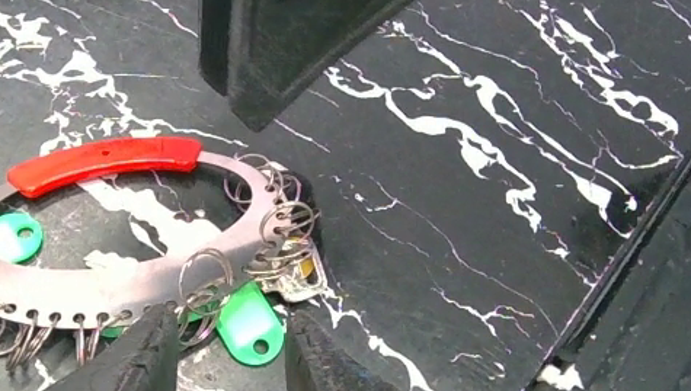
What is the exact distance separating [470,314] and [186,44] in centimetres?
18.7

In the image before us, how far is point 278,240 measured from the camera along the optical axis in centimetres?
24.9

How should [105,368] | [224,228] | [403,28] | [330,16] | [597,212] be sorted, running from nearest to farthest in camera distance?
1. [105,368]
2. [330,16]
3. [224,228]
4. [597,212]
5. [403,28]

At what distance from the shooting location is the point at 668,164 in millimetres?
364

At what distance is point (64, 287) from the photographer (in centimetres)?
21.1

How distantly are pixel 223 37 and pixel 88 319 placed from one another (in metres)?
0.108

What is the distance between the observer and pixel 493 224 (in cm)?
30.6

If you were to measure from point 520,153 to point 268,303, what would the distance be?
16.0 centimetres

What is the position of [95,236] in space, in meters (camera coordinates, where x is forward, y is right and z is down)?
(0.240, -0.100, 0.016)

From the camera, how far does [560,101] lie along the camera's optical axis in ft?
1.210

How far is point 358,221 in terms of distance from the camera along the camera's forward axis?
0.930ft

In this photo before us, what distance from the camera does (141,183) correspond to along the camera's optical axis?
0.854ft

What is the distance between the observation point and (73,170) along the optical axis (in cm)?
24.5

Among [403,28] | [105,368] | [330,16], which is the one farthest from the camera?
[403,28]

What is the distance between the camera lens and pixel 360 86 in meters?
0.331

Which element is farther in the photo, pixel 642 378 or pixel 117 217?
pixel 642 378

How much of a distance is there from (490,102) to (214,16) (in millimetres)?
185

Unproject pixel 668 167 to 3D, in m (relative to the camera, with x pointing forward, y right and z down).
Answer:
(0.363, 0.167, -0.013)

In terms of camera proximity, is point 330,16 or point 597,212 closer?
point 330,16

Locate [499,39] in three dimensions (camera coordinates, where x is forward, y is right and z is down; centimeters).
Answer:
(38.4, 8.5, -8.7)

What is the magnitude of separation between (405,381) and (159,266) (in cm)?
10.5

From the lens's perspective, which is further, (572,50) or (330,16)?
(572,50)

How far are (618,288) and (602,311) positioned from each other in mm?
17
